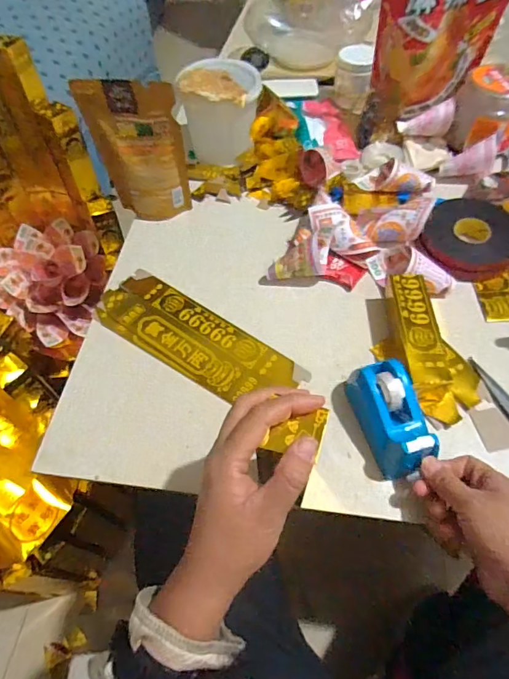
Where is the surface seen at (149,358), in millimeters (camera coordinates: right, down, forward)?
(-126, 23, 512)

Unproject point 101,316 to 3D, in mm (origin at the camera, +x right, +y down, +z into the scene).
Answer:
(-195, -29, 546)

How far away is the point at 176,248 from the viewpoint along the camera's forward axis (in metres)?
0.62

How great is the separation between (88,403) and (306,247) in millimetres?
317

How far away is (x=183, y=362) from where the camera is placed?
50.5 cm

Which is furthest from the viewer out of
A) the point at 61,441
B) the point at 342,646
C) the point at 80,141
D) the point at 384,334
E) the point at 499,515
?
the point at 342,646

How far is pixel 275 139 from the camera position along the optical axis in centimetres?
70.3

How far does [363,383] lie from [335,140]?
17.99 inches

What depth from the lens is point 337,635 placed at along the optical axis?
30.41 inches

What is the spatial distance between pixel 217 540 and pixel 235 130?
607mm

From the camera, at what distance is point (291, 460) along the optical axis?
0.28m

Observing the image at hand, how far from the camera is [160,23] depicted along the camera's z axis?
185.3 cm

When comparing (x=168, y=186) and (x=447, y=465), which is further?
(x=168, y=186)

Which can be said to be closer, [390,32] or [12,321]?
[390,32]

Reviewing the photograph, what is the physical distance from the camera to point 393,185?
24.49 inches

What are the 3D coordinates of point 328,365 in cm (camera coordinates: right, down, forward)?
(8.7, 3.1, 50.1)

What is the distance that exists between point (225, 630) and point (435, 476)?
21.6 cm

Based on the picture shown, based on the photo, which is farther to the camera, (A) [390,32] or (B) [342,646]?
(B) [342,646]

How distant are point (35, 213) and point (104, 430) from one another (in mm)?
578

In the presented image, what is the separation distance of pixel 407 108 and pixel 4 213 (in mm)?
742

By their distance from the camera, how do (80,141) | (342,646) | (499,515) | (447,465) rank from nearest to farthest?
1. (499,515)
2. (447,465)
3. (80,141)
4. (342,646)

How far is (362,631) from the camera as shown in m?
0.76

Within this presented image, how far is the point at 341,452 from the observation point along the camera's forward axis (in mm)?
446
